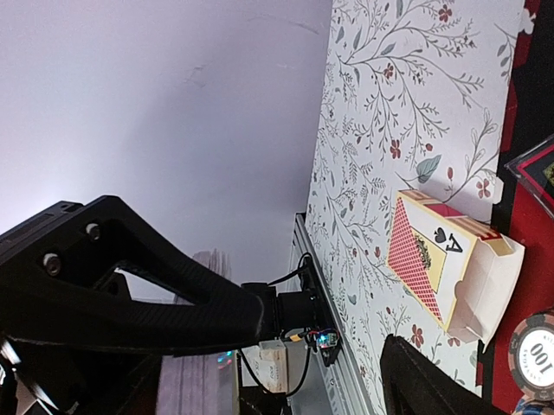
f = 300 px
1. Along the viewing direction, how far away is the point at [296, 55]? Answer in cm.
45.9 centimetres
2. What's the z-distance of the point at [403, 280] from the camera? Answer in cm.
20.0 centimetres
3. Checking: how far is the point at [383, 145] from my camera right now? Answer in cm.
26.8 centimetres
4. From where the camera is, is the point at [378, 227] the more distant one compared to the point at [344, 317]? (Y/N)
N
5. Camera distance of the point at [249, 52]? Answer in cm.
44.5 centimetres
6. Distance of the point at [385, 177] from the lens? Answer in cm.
26.6 centimetres
